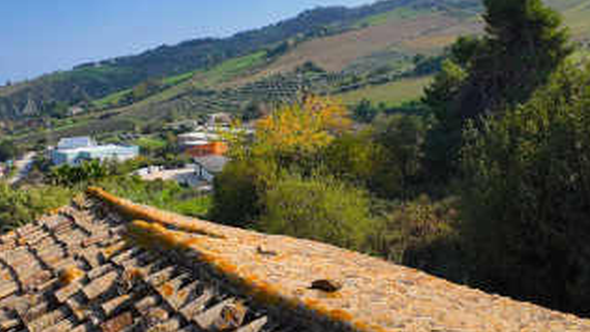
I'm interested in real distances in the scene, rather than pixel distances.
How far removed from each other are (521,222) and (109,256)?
42.1ft

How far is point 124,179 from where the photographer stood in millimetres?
31224

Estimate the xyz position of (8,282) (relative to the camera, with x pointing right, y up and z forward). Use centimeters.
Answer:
(-322, -130, 750)

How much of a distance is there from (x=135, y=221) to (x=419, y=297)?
3.60 metres

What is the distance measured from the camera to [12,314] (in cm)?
643

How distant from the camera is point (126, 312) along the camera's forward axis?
220 inches

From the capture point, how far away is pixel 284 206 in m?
25.0

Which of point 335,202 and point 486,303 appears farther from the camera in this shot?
point 335,202

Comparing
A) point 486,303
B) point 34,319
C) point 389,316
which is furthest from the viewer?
point 486,303

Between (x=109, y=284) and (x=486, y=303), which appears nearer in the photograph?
(x=109, y=284)

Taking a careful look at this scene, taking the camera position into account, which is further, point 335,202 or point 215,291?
point 335,202

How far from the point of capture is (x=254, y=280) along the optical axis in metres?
5.27

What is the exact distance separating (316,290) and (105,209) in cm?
473

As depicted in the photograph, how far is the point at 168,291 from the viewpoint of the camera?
563 centimetres

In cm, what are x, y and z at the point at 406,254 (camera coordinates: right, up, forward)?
(418, -329, 2417)

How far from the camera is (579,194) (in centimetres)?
1565

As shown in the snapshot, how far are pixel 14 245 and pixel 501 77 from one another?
115ft

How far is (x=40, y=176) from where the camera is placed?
70.3 metres

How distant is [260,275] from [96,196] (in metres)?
4.89

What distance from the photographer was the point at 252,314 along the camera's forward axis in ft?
16.1

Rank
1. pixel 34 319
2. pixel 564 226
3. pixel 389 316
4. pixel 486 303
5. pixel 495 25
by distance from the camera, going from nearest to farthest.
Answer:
pixel 389 316, pixel 34 319, pixel 486 303, pixel 564 226, pixel 495 25

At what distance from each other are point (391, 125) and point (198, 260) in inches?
1508

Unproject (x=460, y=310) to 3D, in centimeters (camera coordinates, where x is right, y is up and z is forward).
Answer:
(165, -143, 643)
